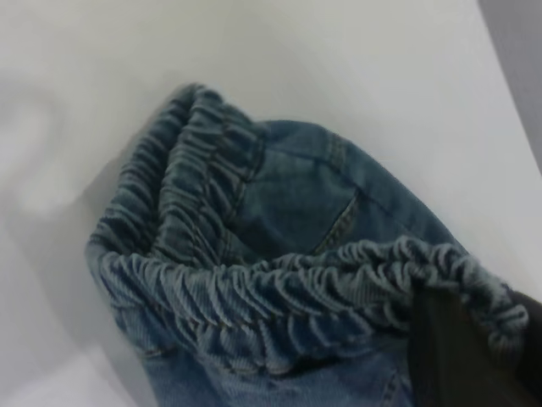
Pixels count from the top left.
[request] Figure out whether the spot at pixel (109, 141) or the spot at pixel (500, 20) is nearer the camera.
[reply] the spot at pixel (109, 141)
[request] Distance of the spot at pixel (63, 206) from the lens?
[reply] around 21.6 cm
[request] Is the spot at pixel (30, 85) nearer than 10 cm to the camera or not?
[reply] no
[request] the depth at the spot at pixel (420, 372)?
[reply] around 11.6 cm
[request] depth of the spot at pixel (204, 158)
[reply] around 23.7 cm
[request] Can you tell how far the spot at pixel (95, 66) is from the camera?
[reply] around 22.3 cm
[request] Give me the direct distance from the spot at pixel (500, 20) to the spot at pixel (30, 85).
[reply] around 37.6 cm
